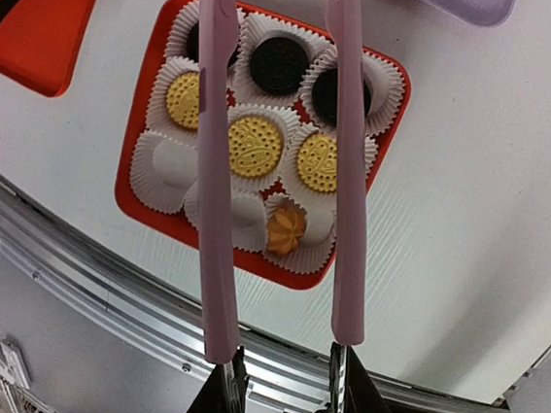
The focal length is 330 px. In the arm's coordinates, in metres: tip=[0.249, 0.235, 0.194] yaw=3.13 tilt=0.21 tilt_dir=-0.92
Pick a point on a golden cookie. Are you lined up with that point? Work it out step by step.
Golden cookie: at (182, 98)
Spot straight below the gripper: (316, 190)
Error right in the picture ~ -0.111 m
Error up in the picture ~ 0.078 m
Picture right, in the arm's axes = (cos(yaw), sin(yaw)) = (cos(3.13), sin(3.13)) = (-1.000, 0.012)
Picture up, in the arm's axes = (-sin(yaw), cos(yaw)) = (-0.012, -1.000)
Move = error right * picture right + error up * picture up = -0.111 * (-1.000, 0.012) + 0.078 * (-0.012, -1.000) = (0.110, -0.079) m
New position = tip + move = (0.249, 0.235) + (0.110, -0.079) = (0.359, 0.156) m
Length of the move = sqrt(0.110**2 + (-0.079)**2) = 0.135 m
Lined up (within 0.02 m)? 0.135 >= 0.02, so no
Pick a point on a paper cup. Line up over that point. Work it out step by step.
Paper cup: at (164, 164)
Spot straight below the gripper: (316, 190)
Error right in the picture ~ -0.136 m
Error up in the picture ~ 0.019 m
Picture right, in the arm's axes = (cos(yaw), sin(yaw)) = (cos(3.13), sin(3.13)) = (-1.000, 0.012)
Picture up, in the arm's axes = (-sin(yaw), cos(yaw)) = (-0.012, -1.000)
Move = error right * picture right + error up * picture up = -0.136 * (-1.000, 0.012) + 0.019 * (-0.012, -1.000) = (0.136, -0.021) m
New position = tip + move = (0.249, 0.235) + (0.136, -0.021) = (0.385, 0.214) m
Length of the move = sqrt(0.136**2 + (-0.021)**2) = 0.138 m
Lined up before the move (within 0.02 m)? 0.138 >= 0.02, so no
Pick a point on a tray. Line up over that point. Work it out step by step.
Tray: at (175, 225)
Spot straight below the gripper: (316, 190)
Error right in the picture ~ -0.117 m
Error up in the picture ~ -0.027 m
Picture right, in the arm's axes = (cos(yaw), sin(yaw)) = (cos(3.13), sin(3.13)) = (-1.000, 0.012)
Picture up, in the arm's axes = (-sin(yaw), cos(yaw)) = (-0.012, -1.000)
Move = error right * picture right + error up * picture up = -0.117 * (-1.000, 0.012) + (-0.027) * (-0.012, -1.000) = (0.117, 0.026) m
New position = tip + move = (0.249, 0.235) + (0.117, 0.026) = (0.366, 0.261) m
Length of the move = sqrt(0.117**2 + 0.026**2) = 0.120 m
Lined up before the move (within 0.02 m)? 0.120 >= 0.02, so no
